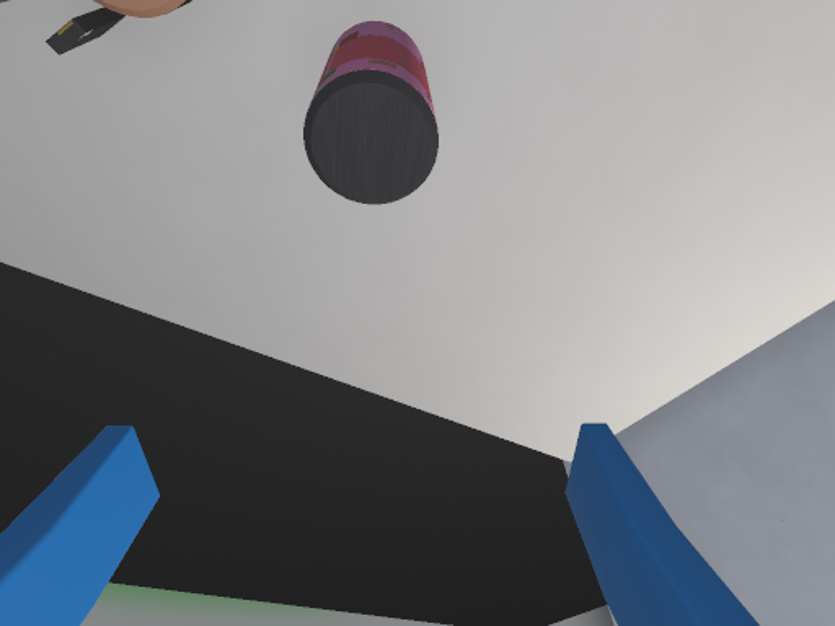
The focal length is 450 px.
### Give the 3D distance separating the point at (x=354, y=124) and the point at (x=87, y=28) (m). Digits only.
0.17

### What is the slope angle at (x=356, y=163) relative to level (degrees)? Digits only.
0

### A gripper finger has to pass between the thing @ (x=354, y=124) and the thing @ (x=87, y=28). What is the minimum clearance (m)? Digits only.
0.12

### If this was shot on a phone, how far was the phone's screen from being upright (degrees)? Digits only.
47

